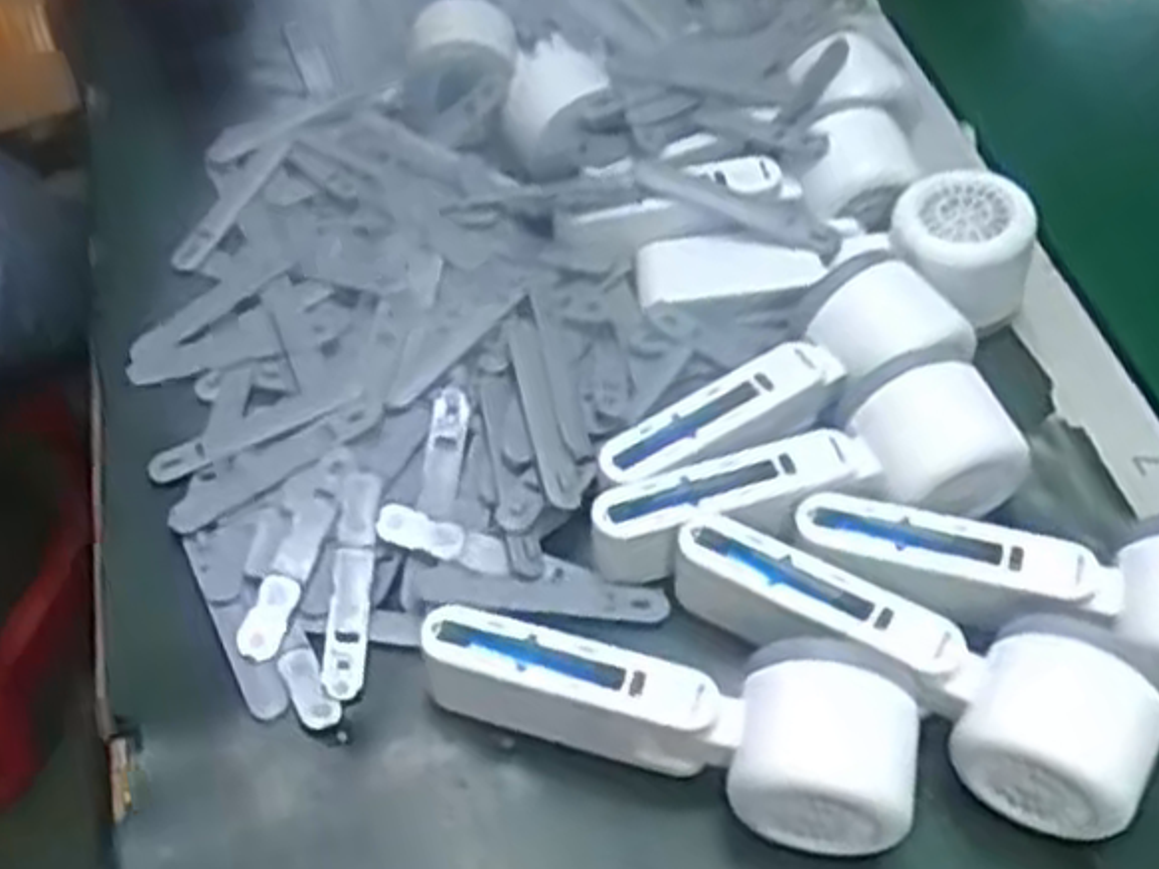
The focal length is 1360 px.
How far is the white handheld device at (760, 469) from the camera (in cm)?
51.2
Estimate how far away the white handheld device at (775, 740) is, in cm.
45.9
